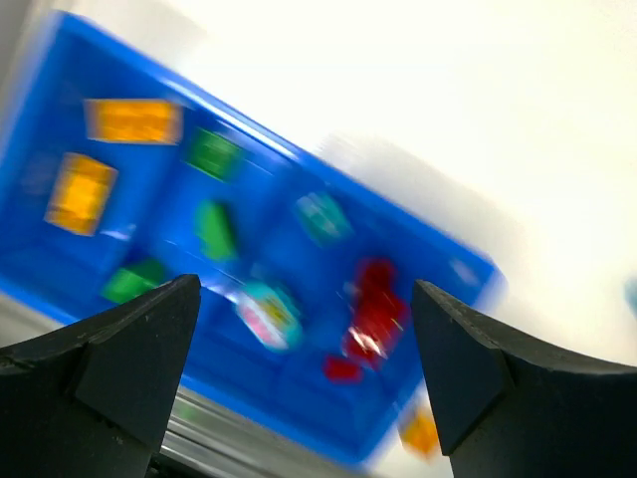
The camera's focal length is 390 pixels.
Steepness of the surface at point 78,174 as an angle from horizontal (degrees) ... 4
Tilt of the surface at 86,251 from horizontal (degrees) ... 3
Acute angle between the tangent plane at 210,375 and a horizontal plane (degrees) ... 90
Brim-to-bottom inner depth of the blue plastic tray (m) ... 0.080
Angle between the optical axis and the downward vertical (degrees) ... 12
